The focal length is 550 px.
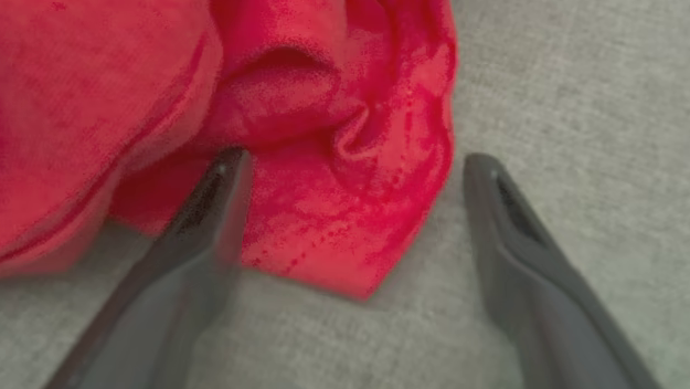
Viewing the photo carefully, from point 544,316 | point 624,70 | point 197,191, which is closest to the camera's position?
point 544,316

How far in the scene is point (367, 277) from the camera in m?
0.09

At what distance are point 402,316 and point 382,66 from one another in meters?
0.05

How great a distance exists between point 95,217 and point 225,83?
0.094 ft

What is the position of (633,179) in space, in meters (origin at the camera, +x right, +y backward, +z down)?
(0.056, -0.103, -0.003)

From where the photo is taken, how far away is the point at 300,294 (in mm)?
93

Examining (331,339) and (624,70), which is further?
(624,70)

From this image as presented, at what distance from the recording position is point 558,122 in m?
0.11

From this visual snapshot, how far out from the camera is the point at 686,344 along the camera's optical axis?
3.46 inches

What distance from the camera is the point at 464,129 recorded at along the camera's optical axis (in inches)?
4.29

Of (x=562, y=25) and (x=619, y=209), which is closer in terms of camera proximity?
(x=619, y=209)

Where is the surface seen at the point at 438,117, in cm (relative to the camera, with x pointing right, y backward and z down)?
(1.8, -10.3, -1.5)

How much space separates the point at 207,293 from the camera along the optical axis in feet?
0.28

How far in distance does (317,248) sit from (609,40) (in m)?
0.09

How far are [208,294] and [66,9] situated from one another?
0.04 m

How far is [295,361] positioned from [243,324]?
0.01 metres

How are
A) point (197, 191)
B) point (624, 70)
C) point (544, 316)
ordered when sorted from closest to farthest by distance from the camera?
1. point (544, 316)
2. point (197, 191)
3. point (624, 70)

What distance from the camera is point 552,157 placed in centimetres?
10.6

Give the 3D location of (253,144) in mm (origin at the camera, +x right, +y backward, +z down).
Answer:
(-17, -100, -10)

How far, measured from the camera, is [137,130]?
73mm

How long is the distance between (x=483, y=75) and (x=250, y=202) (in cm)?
5.8

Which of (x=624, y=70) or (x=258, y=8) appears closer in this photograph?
(x=258, y=8)

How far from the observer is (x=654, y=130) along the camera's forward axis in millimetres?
109
